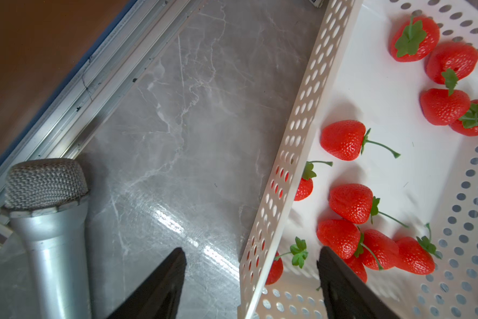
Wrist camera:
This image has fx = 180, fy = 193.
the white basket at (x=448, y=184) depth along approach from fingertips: 14.5 cm.
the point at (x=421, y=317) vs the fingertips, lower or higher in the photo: Lower.
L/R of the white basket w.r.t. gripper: Right.
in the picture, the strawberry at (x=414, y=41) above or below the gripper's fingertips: Above.
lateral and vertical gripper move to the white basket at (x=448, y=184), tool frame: Right 27.2 cm, down 6.2 cm.
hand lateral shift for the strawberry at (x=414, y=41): Right 16.7 cm.
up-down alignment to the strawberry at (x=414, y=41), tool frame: Up 10.1 cm.
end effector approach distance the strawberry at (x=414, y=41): 15.5 cm.
